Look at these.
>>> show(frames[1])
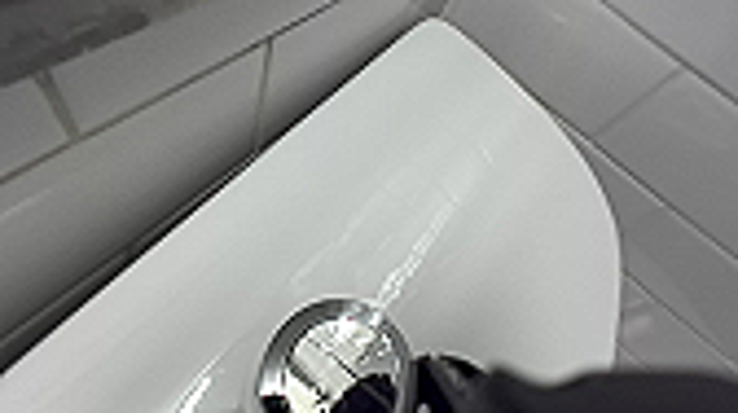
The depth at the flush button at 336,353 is 144 millimetres.
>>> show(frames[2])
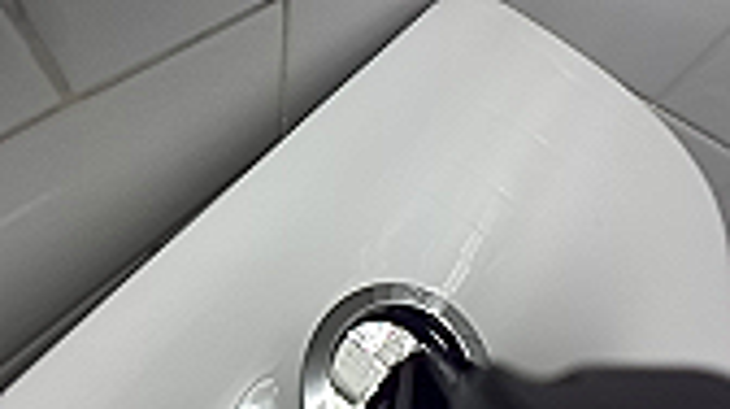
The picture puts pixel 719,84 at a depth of 243 millimetres.
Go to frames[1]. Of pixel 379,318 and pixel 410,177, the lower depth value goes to pixel 379,318.
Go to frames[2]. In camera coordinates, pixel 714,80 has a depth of 247 millimetres.
